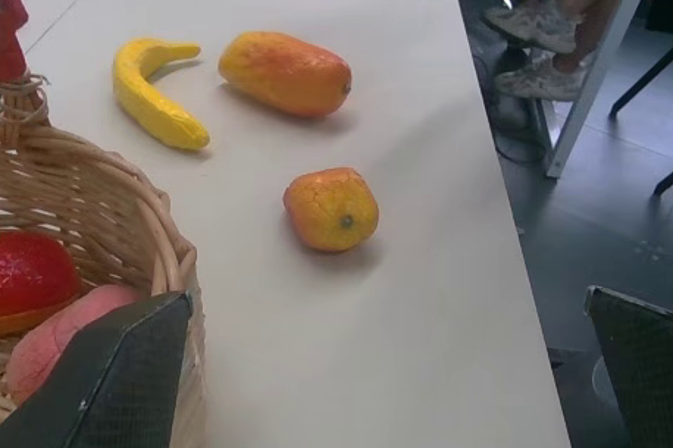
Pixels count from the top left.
Operator: If the yellow banana's image x-coordinate (increasing rightward) were mistakenly reported using the mango's, would the value be too large or too small?
Robot: too large
Operator: If you covered the half of the photo that doesn't show the yellow banana, which half would stay visible, right or left?
Robot: left
